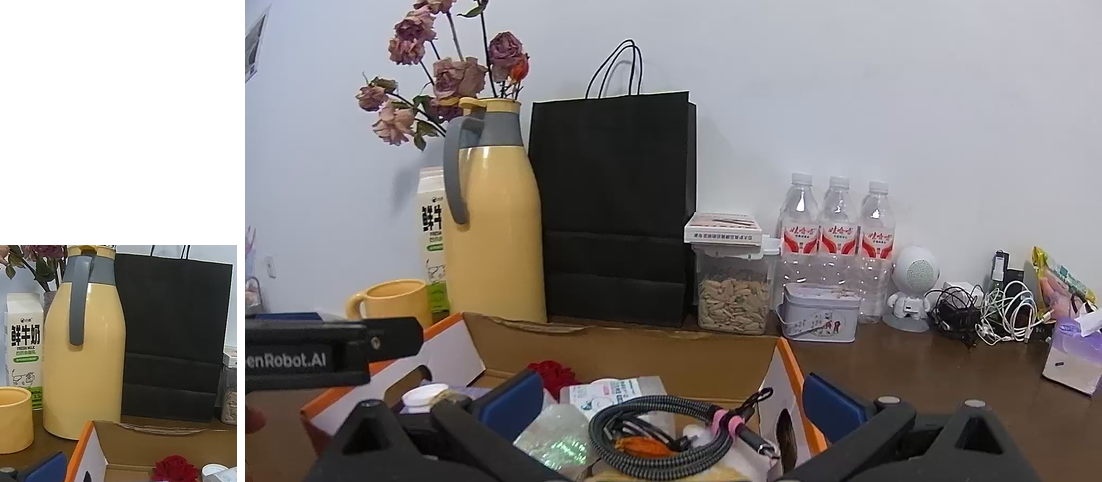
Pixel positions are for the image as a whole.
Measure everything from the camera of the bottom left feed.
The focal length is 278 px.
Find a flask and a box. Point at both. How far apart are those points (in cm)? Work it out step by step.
Flask: pixel (85, 359), depth ≈ 40.0 cm
Box: pixel (205, 445), depth ≈ 36.5 cm
Offset across the image ≈ 20.9 cm
Depth offset = 40.0 - 36.5 = 3.5 cm
Distance = √(offset across the image² + depth offset²) = √(20.9² + 3.5²) = 21.2 cm
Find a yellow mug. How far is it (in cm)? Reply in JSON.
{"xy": [4, 420], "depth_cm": 34.7}
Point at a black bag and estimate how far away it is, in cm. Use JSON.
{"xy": [174, 337], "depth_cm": 53.8}
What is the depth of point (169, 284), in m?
0.517
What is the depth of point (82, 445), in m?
0.281
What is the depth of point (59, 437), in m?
0.431
